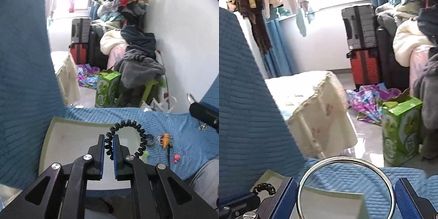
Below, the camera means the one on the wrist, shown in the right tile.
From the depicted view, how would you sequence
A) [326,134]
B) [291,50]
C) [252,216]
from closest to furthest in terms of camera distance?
[252,216], [326,134], [291,50]

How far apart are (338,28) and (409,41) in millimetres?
1278

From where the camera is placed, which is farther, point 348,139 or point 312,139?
point 348,139

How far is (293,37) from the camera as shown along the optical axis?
229.9 centimetres

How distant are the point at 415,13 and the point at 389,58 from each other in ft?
1.40

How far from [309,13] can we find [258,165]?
165.7 cm

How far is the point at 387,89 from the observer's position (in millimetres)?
1466

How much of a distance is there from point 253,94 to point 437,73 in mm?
654

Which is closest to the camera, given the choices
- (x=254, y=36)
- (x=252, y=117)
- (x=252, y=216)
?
(x=252, y=216)

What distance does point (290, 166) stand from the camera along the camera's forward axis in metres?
0.47

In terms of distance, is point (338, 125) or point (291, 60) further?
point (291, 60)

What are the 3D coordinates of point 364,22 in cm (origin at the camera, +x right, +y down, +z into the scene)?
(28.0, -72.1, 134.9)

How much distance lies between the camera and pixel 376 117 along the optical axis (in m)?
1.27

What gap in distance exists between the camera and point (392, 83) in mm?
1449

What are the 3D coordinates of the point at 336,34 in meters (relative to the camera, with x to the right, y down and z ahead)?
(0.079, -0.931, 2.100)

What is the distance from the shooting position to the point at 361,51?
4.901 feet

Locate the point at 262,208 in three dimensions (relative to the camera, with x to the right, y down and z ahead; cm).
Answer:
(-3.5, 4.9, 7.8)

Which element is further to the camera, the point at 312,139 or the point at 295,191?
the point at 312,139

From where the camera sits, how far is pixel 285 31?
2.27 metres

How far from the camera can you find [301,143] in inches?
23.11

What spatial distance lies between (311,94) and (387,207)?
47.4cm

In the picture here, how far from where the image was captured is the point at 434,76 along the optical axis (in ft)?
2.11

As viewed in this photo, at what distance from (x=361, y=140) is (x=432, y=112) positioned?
0.59m
